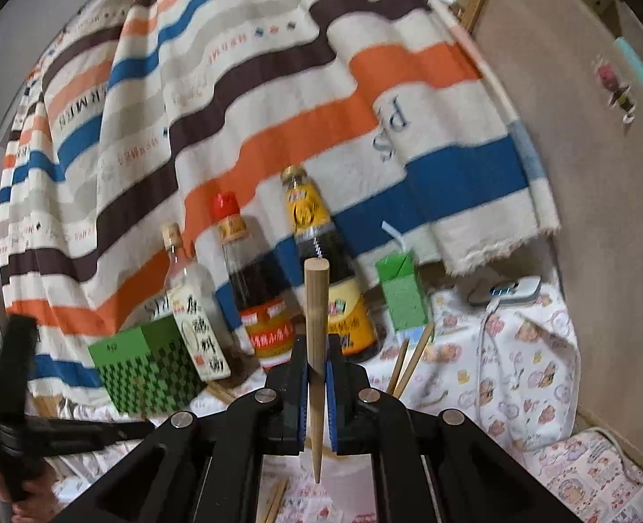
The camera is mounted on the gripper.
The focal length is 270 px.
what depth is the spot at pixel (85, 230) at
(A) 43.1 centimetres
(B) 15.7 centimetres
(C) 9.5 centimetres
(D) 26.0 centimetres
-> (A)
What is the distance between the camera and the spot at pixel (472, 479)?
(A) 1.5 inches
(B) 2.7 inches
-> (A)
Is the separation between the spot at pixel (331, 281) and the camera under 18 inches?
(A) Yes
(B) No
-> (A)
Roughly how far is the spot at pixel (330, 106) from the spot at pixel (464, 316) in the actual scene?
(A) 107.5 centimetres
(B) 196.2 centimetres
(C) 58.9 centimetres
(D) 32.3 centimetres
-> (D)
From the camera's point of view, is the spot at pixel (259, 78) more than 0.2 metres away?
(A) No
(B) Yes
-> (B)
